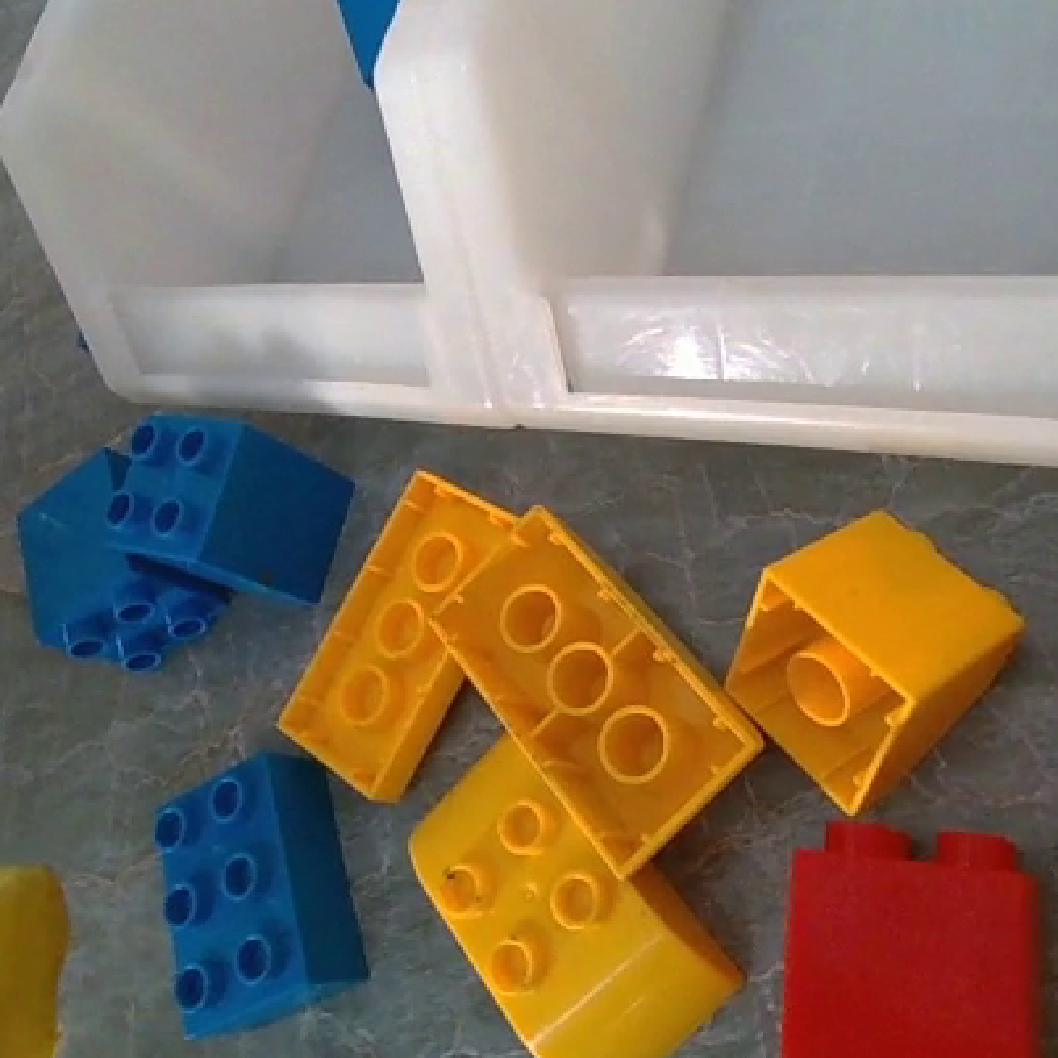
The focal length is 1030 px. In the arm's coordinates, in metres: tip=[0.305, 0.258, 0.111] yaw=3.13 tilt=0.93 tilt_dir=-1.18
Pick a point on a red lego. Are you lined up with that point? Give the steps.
Red lego: at (909, 1046)
Where the gripper would land if it went straight down: (795, 925)
Offset right in the image ≈ 0.013 m
Offset up in the image ≈ -0.015 m
Image right, in the arm's axes = (cos(yaw), sin(yaw)) = (cos(3.13), sin(3.13)) = (-1.000, 0.012)
Image up, in the arm's axes = (-sin(yaw), cos(yaw)) = (-0.012, -1.000)
Move = offset right × image right + offset up × image up = 0.013 × (-1.000, 0.012) + (-0.015) × (-0.012, -1.000) = (-0.013, 0.015) m
Goal = tip + move = (0.305, 0.258) + (-0.013, 0.015) = (0.292, 0.273) m
Length of the move = √((-0.013)² + 0.015²) = 0.01985 m
Lined up (within 0.02 m)? 0.01985 < 0.02, so yes
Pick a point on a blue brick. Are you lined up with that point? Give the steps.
Blue brick: at (261, 914)
Where the gripper would land if it went straight down: (795, 925)
Offset right in the image ≈ -0.110 m
Offset up in the image ≈ 0.003 m
Image right, in the arm's axes = (cos(yaw), sin(yaw)) = (cos(3.13), sin(3.13)) = (-1.000, 0.012)
Image up, in the arm's axes = (-sin(yaw), cos(yaw)) = (-0.012, -1.000)
Move = offset right × image right + offset up × image up = -0.110 × (-1.000, 0.012) + 0.003 × (-0.012, -1.000) = (0.110, -0.004) m
Goal = tip + move = (0.305, 0.258) + (0.110, -0.004) = (0.415, 0.254) m
Length of the move = √(0.110² + (-0.004)²) = 0.110 m
Lined up (within 0.02 m)? 0.110 ≥ 0.02, so no
